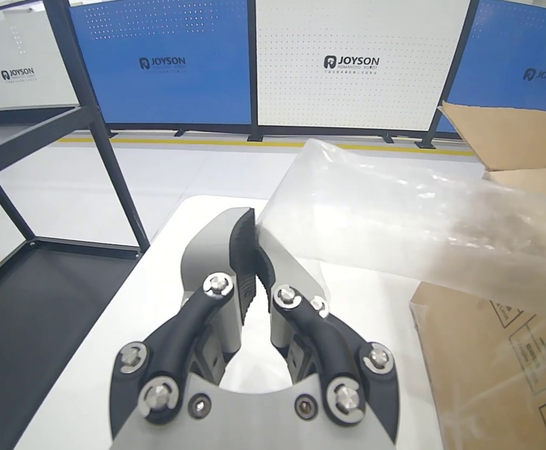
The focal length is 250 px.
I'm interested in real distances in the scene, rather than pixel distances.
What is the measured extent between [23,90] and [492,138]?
3.302 meters

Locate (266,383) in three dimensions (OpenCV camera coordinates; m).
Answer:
(-0.005, 0.139, 0.216)

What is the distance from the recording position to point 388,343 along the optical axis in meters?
0.247

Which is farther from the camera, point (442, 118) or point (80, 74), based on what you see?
point (442, 118)

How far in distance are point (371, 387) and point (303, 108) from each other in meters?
2.309

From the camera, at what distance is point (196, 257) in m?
0.099

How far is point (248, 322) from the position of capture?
0.859 feet

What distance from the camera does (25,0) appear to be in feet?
5.814

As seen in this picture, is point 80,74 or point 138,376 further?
point 80,74

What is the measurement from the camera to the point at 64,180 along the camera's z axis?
165.0cm

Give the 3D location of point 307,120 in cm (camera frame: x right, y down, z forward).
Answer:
(29.4, -88.8, 218.1)

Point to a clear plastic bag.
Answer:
(400, 213)

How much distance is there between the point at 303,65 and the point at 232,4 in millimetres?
656

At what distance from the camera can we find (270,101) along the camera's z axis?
6.927ft

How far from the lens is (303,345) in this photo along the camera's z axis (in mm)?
76

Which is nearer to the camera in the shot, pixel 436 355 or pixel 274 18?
pixel 436 355

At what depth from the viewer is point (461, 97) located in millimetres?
1976

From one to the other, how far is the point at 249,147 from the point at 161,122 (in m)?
0.898
